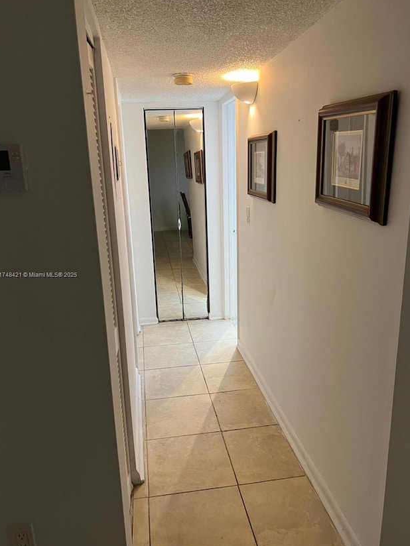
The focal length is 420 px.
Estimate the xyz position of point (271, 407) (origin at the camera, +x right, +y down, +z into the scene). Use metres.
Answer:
(0.42, 0.85, 2.64)

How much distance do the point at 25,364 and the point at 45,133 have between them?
65cm

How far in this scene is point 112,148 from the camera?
6.55 ft

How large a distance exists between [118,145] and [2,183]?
1.80 meters

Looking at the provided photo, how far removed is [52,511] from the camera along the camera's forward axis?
4.49ft

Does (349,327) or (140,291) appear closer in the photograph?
(349,327)

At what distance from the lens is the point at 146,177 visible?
12.8ft

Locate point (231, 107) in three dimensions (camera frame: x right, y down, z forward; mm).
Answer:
(234, -1448, 3668)

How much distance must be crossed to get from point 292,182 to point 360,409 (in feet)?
3.62

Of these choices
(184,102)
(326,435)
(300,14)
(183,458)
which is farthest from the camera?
(184,102)

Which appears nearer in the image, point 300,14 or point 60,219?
point 60,219

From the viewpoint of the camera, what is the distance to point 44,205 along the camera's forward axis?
3.63ft

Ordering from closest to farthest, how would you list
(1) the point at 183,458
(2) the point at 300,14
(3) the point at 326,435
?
(2) the point at 300,14 → (3) the point at 326,435 → (1) the point at 183,458

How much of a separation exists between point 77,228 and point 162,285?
3.10m

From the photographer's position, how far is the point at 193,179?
3954 millimetres

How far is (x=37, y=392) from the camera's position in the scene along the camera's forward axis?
1.25 metres

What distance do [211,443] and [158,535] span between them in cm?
63

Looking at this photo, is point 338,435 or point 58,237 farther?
point 338,435

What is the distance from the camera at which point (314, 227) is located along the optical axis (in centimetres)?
184

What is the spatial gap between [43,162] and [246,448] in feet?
6.11

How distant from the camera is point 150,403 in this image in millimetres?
2744

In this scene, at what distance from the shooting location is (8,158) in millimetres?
1060

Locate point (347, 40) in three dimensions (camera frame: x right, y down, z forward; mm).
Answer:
(498, -812, 1469)
